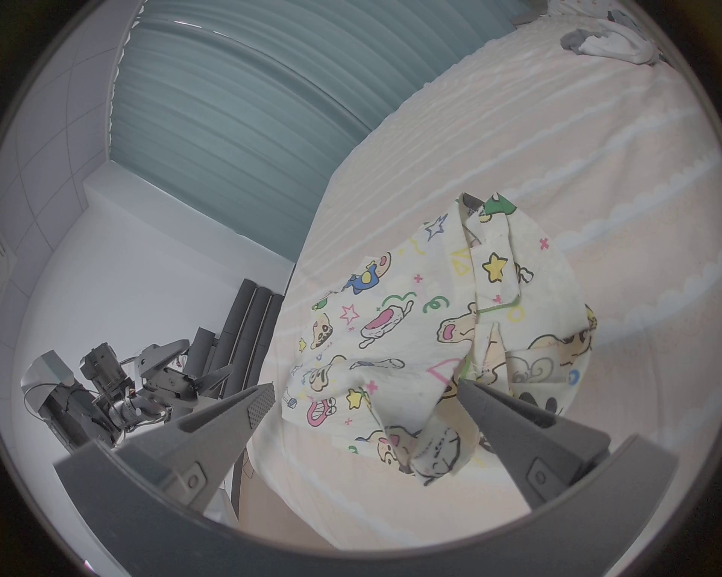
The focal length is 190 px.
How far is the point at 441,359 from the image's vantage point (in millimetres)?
119

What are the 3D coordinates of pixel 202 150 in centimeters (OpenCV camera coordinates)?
(-131.8, -115.7, 111.8)

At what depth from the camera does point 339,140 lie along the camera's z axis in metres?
1.18

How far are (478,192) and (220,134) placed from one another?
185.4cm

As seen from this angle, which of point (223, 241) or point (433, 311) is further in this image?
point (223, 241)

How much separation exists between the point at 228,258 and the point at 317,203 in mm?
1109

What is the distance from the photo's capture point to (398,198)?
33.7 centimetres

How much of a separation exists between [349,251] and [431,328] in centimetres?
28.5

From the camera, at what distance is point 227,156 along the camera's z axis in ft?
4.00

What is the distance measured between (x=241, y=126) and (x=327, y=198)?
3.576 feet

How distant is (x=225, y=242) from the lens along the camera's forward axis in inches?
71.02

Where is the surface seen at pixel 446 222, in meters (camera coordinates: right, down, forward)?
(0.070, -0.053, 0.144)

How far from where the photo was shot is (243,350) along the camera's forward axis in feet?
5.24

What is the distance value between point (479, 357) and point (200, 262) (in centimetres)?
231.0

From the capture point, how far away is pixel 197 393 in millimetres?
214

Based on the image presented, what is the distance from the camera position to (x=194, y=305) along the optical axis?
1.52 meters

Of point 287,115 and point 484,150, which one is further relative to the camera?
point 287,115

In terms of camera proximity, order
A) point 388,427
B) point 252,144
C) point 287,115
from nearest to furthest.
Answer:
point 388,427
point 287,115
point 252,144

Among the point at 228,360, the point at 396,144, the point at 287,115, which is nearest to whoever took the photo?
the point at 396,144

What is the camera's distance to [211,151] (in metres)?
1.15

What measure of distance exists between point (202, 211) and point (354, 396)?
7.872 feet

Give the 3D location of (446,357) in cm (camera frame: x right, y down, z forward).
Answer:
(5.7, 4.5, 11.8)
